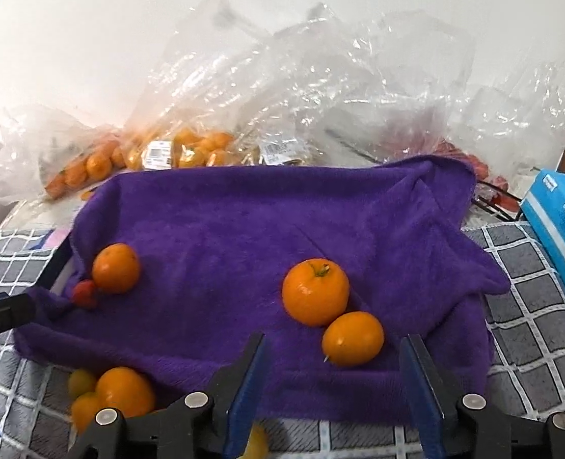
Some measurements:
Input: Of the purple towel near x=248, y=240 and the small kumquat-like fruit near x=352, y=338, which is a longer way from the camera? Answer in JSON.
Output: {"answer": "purple towel"}
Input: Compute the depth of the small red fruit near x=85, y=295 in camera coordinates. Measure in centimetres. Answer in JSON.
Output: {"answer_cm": 20.9}
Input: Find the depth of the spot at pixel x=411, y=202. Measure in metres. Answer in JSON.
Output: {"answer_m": 0.255}
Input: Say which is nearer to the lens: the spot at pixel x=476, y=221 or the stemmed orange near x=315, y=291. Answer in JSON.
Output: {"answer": "stemmed orange near x=315, y=291"}
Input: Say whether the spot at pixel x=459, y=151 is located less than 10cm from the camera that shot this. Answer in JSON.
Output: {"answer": false}
